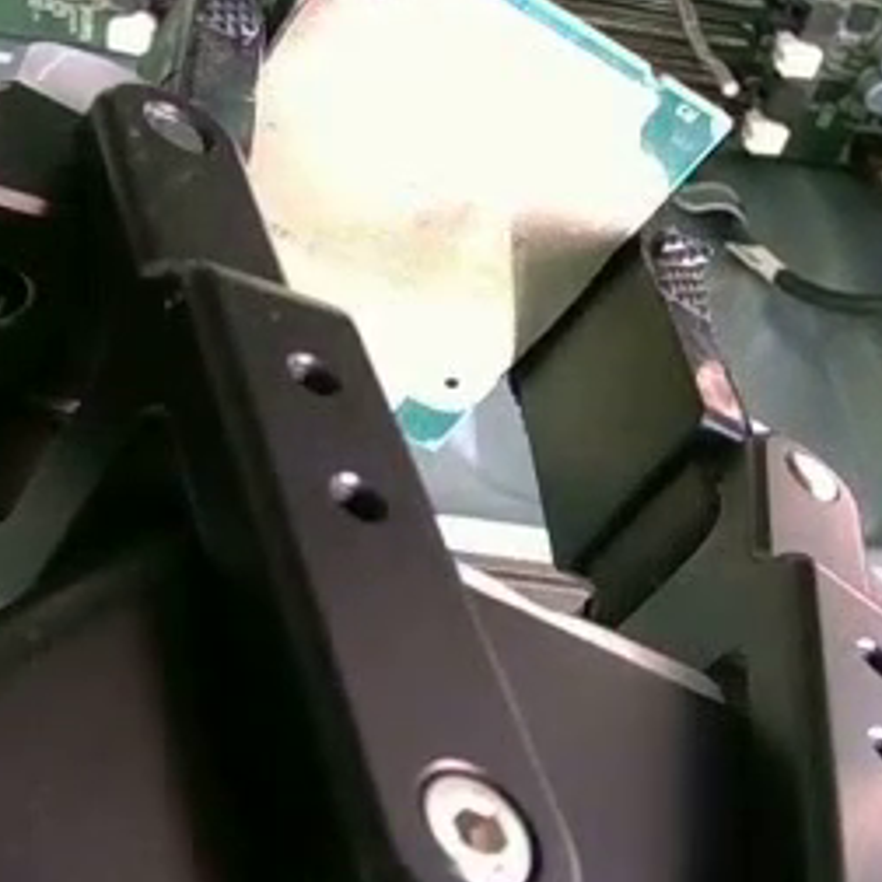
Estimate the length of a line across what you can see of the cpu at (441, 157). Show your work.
Physical span ≈ 4.3 cm
Opposite edges: (286, 14), (579, 284)
Span in pixels = √((579 - 286)² + (284 - 14)²) = 398 px
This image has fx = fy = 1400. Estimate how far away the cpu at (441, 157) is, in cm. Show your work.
Depth = focal length × physical span / span in pixels = 1400 × 4.3 / 398 = 15.1 cm
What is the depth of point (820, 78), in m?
0.325
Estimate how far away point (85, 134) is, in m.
0.117
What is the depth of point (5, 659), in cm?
7.2
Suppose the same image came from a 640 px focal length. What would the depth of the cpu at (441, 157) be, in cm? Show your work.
Depth = focal length × physical span / span in pixels = 640 × 4.3 / 398 = 6.9 cm
